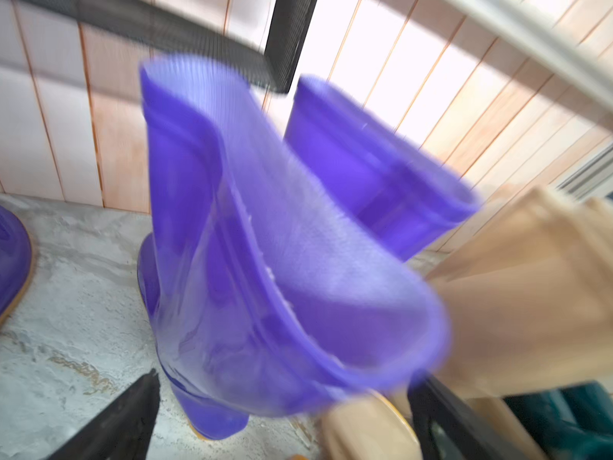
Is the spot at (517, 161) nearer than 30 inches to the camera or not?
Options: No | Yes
Yes
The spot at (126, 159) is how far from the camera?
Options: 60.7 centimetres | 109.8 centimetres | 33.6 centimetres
33.6 centimetres
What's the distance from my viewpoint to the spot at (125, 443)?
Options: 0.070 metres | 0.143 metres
0.070 metres
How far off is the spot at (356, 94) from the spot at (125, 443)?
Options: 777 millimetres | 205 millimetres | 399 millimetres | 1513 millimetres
399 millimetres
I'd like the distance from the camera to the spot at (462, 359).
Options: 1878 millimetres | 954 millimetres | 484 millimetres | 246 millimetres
246 millimetres
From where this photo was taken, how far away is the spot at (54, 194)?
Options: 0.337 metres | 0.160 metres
0.337 metres
